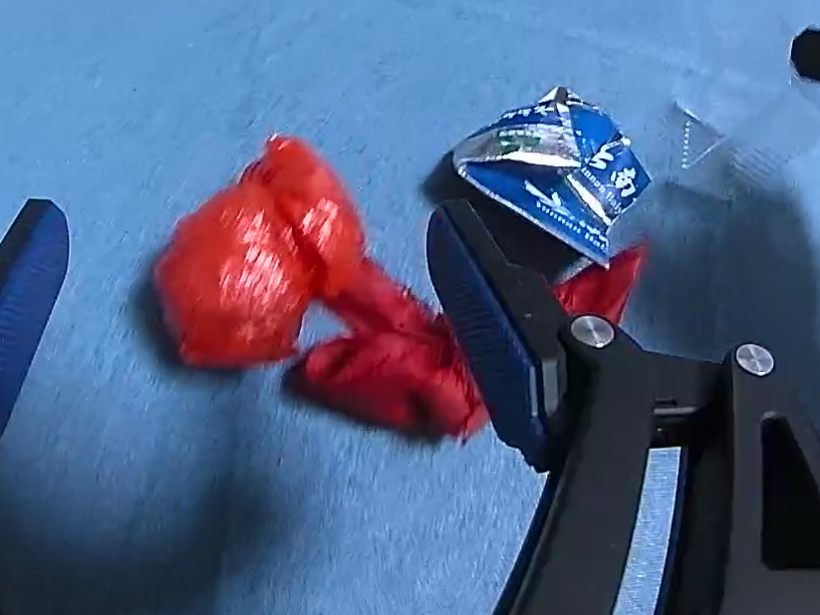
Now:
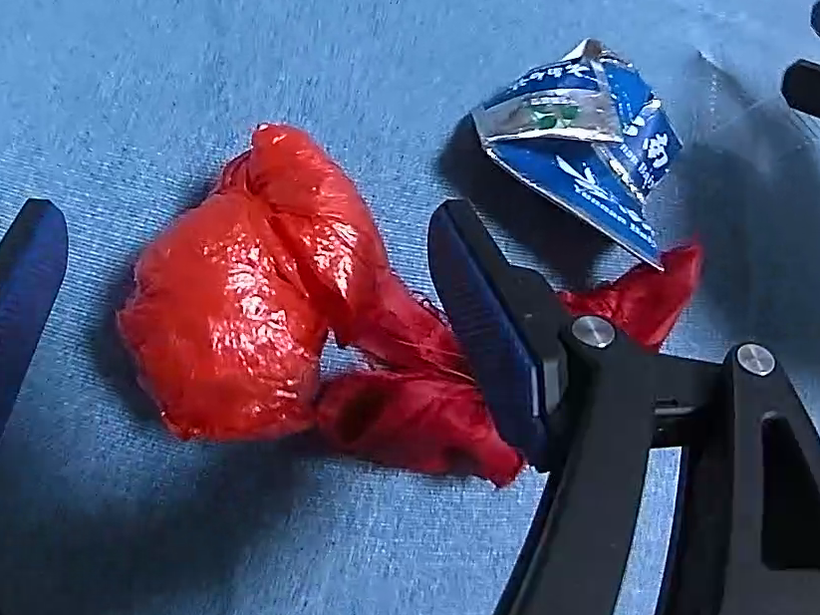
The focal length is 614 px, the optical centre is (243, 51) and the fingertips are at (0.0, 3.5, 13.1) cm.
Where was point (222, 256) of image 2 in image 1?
[235, 221]
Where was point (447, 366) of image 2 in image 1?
[417, 333]
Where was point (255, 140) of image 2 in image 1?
[268, 147]
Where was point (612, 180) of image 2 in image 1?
[578, 203]
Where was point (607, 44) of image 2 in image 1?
[580, 92]
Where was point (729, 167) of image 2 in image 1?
[701, 202]
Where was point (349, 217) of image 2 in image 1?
[332, 198]
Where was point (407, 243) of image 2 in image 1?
[391, 242]
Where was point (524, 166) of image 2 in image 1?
[492, 185]
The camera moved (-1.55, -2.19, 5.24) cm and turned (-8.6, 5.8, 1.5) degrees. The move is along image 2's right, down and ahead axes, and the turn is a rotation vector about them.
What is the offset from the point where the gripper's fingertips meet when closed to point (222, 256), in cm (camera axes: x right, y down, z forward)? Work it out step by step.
Same point in image 1: (235, 221)
Lens distortion: small
Without the rotation = (235, 221) rotated by (8.6, -5.8, -1.5) degrees = (177, 127)
Disparity in y = 127 − 256 = -129 px
Pixels from centre = 127 − 51 = 76 px
Depth = (focal length × move down − pixels from centre × move ahead) ÷ disparity = (614 × (-2.19) − 76 × 5.24) ÷ (-129) = (-1344.66 − 398.24) ÷ (-129) = -1742.9 ÷ (-129) = 13.5 cm
Right of the camera ≈ -0.5 cm
Down from the camera ≈ 4.7 cm
From the fingertips = (right, down, depth) − fingertips = (-0.5, 4.7, 13.5) − (0.0, 3.5, 13.1) = (-0.5, 1.2, 0.4) cm
Between the fingers? maybe
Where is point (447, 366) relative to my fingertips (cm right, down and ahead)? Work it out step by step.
Same point in image 1: (417, 333)
Lens distortion: too large to triangulate
Depth by eye ≈ 13.6 cm
Right of the camera ≈ 5.2 cm
Down from the camera ≈ 8.1 cm
From the fingertips = (right, down, depth) − fingertips = (5.2, 8.1, 13.6) − (0.0, 3.5, 13.1) = (5.2, 4.6, 0.5) cm
Between the fingers? no
